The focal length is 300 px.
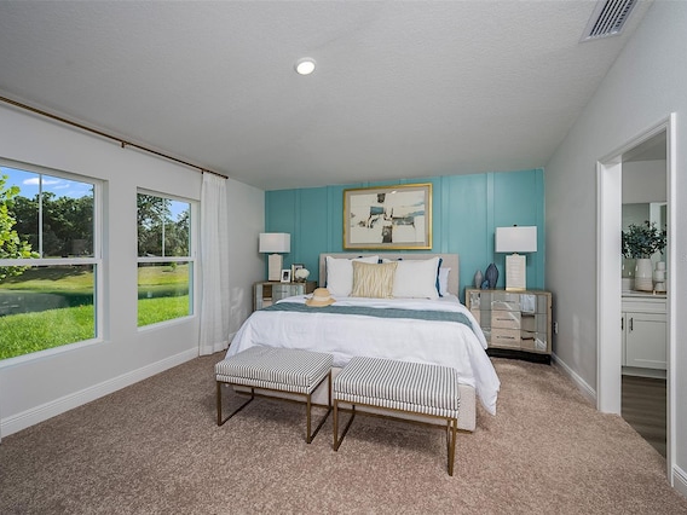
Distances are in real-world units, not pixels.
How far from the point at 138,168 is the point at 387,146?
2664 millimetres

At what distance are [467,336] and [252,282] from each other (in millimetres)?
3630

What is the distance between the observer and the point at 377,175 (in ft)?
14.3

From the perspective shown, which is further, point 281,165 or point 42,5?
point 281,165

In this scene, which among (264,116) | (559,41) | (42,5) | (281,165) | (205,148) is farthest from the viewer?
(281,165)

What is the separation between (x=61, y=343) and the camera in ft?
8.36

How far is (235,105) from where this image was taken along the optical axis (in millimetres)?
2323

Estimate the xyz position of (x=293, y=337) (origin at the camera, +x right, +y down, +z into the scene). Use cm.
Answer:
(-44, 70, 256)

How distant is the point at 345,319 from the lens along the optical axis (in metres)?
2.50

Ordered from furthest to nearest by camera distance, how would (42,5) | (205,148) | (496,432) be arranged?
(205,148) → (496,432) → (42,5)

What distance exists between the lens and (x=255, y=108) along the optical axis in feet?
7.76

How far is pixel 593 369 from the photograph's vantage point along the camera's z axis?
8.25ft

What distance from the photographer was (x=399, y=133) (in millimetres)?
2900

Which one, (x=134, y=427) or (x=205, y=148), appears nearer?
(x=134, y=427)

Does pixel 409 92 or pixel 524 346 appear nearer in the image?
pixel 409 92

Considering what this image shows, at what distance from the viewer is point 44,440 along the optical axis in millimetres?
1986

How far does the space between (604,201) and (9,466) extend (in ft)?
14.4

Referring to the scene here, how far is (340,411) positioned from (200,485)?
3.55 ft

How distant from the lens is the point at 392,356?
7.63 feet

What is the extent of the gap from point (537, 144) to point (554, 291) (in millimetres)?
1719

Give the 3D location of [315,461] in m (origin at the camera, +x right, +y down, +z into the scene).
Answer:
(-0.18, 1.24, 1.80)

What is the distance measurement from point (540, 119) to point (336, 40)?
6.67ft

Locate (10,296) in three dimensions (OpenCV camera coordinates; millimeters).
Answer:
(-2596, 305, 2232)
